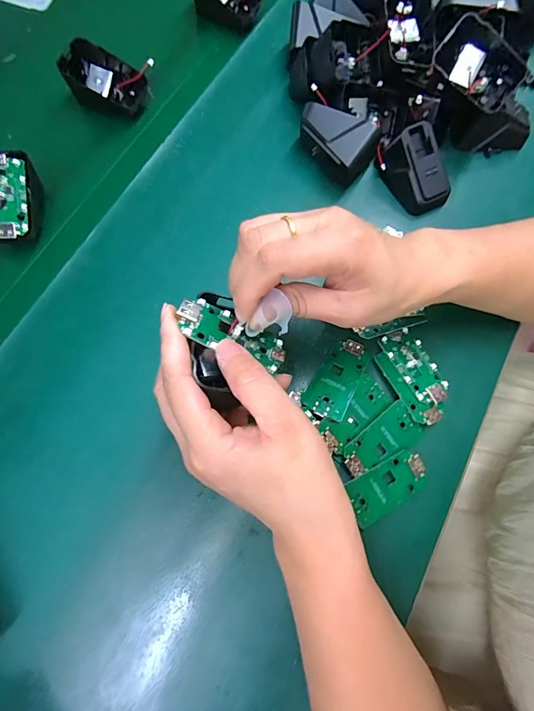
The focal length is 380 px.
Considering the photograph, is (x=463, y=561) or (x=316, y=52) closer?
(x=463, y=561)

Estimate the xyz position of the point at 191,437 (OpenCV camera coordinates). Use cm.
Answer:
(-3.5, 3.8, 17.6)

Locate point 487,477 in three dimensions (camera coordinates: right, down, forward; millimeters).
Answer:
(163, 90, 281)

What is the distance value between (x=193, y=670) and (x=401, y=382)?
23.3cm

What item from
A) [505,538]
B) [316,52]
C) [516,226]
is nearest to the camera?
[505,538]

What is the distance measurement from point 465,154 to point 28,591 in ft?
1.614

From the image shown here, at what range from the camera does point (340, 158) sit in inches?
12.42

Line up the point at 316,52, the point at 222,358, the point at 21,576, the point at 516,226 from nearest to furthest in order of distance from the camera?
the point at 222,358 → the point at 21,576 → the point at 516,226 → the point at 316,52

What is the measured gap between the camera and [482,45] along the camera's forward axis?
0.311 meters

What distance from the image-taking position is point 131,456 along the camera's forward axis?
269 mm

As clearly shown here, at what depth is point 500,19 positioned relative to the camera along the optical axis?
12.51 inches

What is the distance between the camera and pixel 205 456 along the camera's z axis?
17.4 cm

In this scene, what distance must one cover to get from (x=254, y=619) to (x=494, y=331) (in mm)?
272

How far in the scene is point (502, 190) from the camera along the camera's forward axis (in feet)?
1.159

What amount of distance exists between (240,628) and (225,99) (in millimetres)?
441

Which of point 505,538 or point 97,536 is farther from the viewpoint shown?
point 97,536

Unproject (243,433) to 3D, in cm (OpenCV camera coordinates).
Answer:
(-1.1, 3.8, 18.2)

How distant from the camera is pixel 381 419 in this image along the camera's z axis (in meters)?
0.277

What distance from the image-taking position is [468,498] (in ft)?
0.932

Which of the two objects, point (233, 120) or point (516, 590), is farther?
point (233, 120)

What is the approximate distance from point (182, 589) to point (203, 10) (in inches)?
20.80

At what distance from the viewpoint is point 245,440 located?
0.583 feet

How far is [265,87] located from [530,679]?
48.2cm
